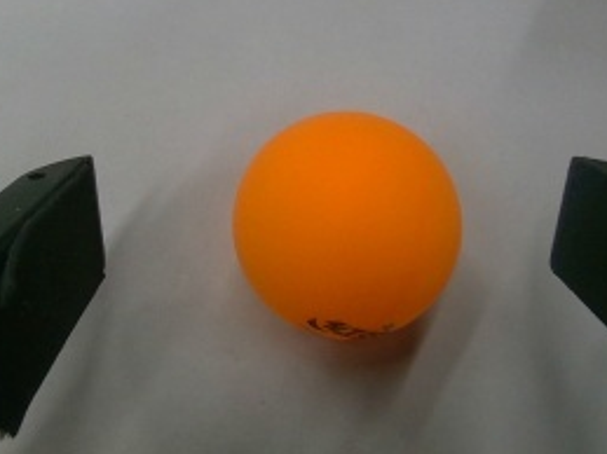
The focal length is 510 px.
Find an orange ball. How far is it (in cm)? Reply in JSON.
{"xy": [348, 221], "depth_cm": 7.5}
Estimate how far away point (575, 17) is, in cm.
14.5
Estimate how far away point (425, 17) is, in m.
0.141
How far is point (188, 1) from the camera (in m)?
0.137
